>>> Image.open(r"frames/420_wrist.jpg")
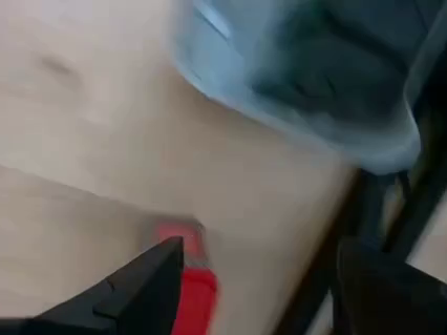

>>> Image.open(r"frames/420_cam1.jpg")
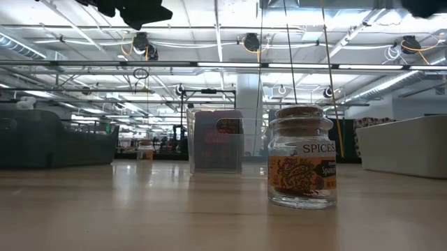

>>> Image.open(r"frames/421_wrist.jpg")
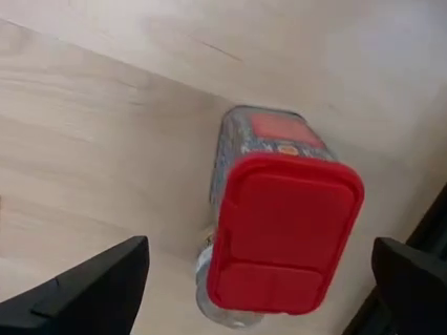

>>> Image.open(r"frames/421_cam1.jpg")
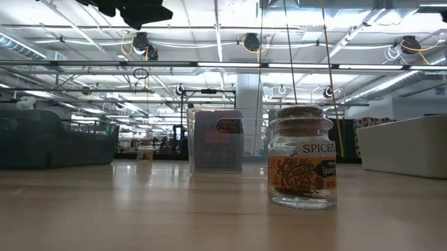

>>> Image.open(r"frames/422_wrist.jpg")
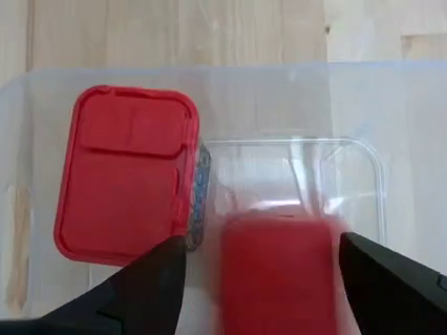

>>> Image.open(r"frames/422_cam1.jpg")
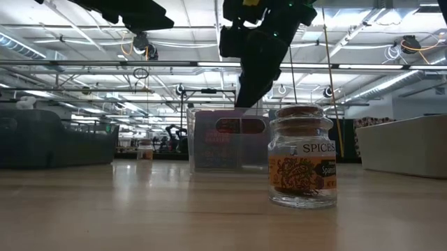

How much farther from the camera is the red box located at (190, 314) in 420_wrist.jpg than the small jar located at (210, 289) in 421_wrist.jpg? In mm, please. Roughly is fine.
58 millimeters

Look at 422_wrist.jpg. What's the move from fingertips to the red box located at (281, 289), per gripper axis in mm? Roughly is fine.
7 millimeters right; 14 millimeters down; 3 millimeters back

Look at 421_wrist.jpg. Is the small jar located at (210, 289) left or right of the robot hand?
left

